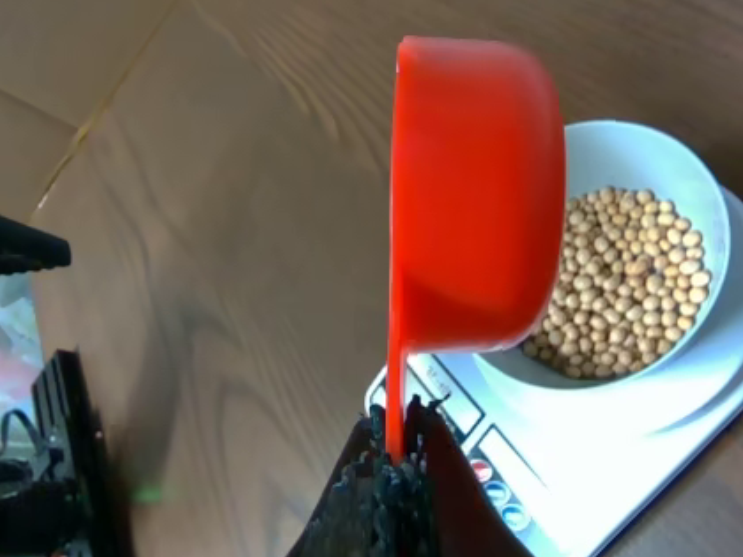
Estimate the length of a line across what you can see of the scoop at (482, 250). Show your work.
Real size ≈ 2.8 cm
Edge pixels: (391, 248), (557, 252)
Size in the image = √((557 - 391)² + (252 - 248)²) = 166 px
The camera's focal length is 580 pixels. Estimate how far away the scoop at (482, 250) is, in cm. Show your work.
Distance from the camera = focal length · real size / size in the image = 580 · 2.8 / 166 = 9.8 cm
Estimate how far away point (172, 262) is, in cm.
59.0
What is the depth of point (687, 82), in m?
0.32
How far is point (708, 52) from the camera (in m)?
0.32
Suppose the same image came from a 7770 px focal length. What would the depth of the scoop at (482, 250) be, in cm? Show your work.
Distance from the camera = focal length · real size / size in the image = 7770 · 2.8 / 166 = 131.1 cm
